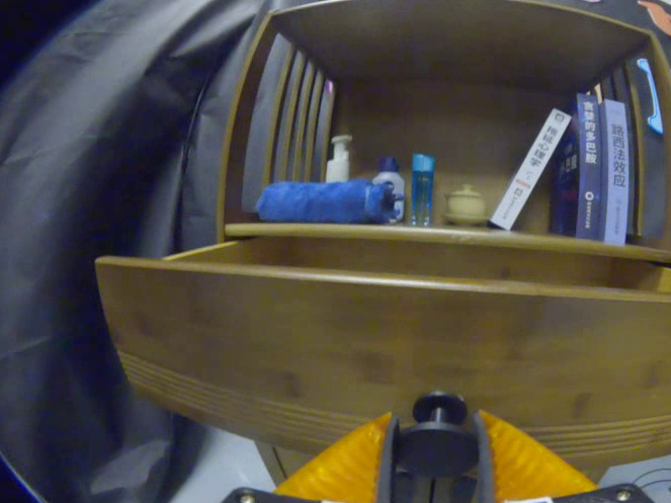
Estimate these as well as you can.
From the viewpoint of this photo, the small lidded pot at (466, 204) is 52 centimeters away.
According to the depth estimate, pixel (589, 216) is 36 centimeters from the camera.
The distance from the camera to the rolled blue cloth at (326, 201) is 39 centimeters.
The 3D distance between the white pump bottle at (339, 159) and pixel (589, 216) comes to 44 centimeters.
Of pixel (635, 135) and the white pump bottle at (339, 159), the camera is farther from the white pump bottle at (339, 159).
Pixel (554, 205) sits 51 centimeters from the camera.
